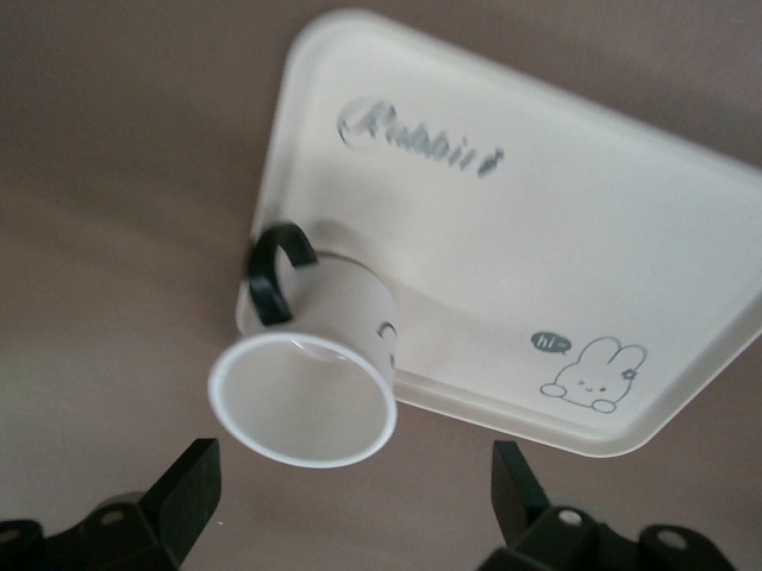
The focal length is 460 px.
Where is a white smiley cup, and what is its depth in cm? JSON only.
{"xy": [300, 389], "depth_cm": 28.3}
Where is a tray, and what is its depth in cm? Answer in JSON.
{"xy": [564, 250], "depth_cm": 26.8}
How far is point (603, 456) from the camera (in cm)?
34.8
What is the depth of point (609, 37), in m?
0.21
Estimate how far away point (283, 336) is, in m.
0.21
